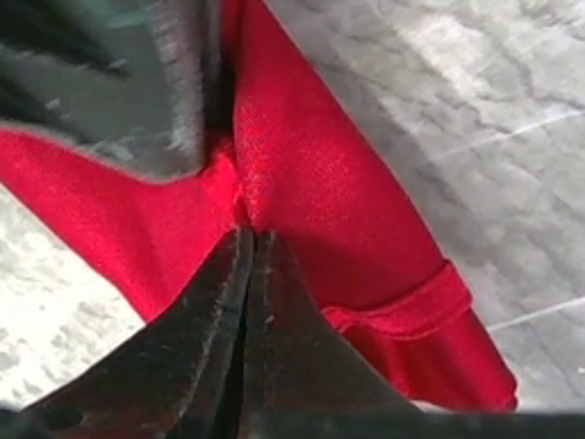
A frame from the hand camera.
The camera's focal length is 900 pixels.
- deeper object, the point at x=101, y=203 vs the point at x=262, y=60: point at x=101, y=203
- measured distance the point at x=447, y=58 to the point at x=485, y=158 (centimeters): 2.2
- the point at x=39, y=78 distance from lens (centimeters): 13.3
- the point at x=429, y=108 depth (centimeters): 17.5
- measured depth of the point at x=445, y=105 (centimeters): 17.4
- the point at x=447, y=58 camera range (centimeters): 17.0
- d(the point at x=101, y=203, the point at x=429, y=108) (centimeters): 7.0
- the point at x=485, y=158 depth (centimeters): 17.7
